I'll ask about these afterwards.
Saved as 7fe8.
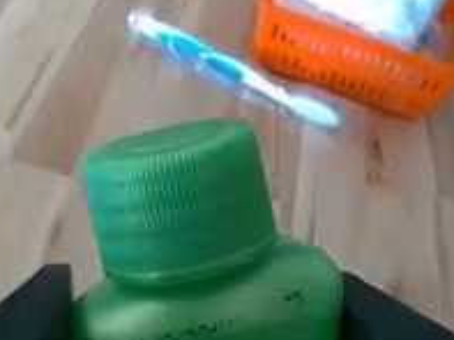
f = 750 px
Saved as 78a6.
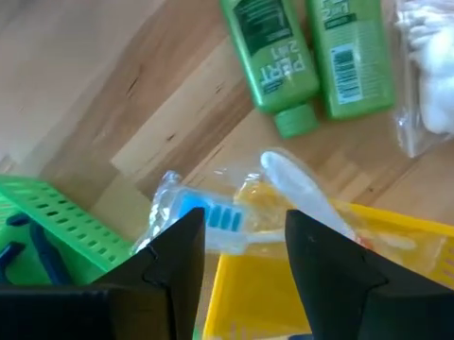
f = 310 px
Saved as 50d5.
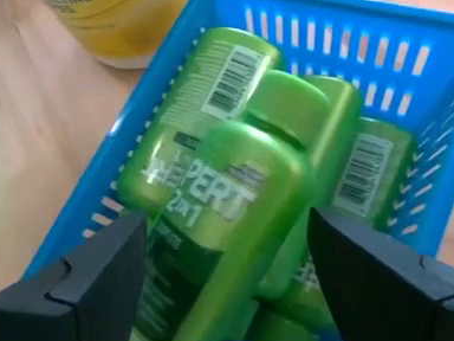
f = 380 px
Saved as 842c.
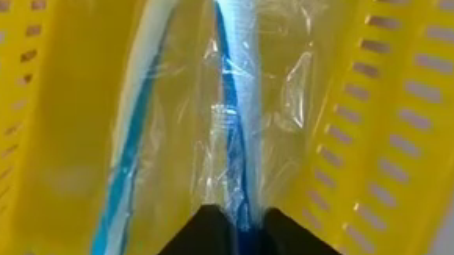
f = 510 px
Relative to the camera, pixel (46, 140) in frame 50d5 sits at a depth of 21.8 cm.
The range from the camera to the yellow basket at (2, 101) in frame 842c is 12.3 cm.
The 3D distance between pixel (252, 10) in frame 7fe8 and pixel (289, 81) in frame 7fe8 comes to 9.7 cm.
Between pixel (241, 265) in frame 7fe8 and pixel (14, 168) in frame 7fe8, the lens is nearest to pixel (241, 265) in frame 7fe8.
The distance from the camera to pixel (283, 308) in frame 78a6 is 21.2 cm.
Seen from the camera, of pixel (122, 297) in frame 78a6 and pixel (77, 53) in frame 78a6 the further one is pixel (77, 53) in frame 78a6.
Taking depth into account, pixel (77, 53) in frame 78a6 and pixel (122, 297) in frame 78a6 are 20.5 cm apart.
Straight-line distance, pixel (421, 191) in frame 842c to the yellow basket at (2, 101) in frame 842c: 10.7 cm.
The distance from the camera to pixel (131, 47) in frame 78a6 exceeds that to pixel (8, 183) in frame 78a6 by 3.3 cm.
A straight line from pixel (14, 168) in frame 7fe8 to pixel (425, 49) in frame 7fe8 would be 30.5 cm long.
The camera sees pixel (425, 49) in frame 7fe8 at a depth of 55.5 cm.
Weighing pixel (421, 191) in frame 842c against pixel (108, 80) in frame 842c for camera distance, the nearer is pixel (421, 191) in frame 842c.
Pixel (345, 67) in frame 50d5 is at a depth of 15.9 cm.
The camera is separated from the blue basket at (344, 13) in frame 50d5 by 14.0 cm.
